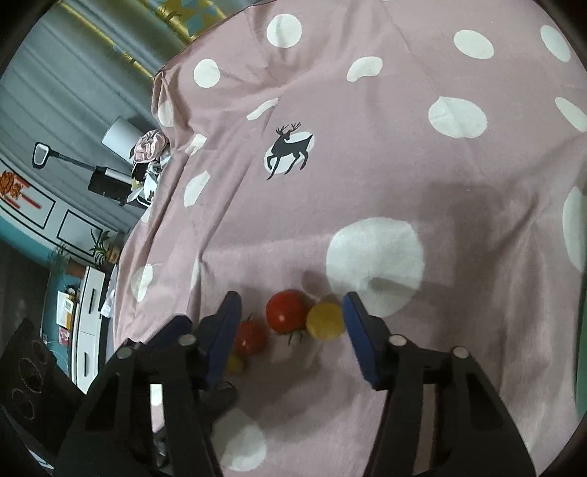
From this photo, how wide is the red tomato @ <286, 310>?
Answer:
approximately 30 millimeters
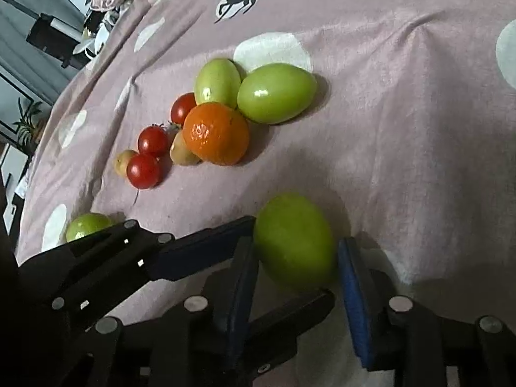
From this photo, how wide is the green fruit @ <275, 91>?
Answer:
approximately 44 millimeters
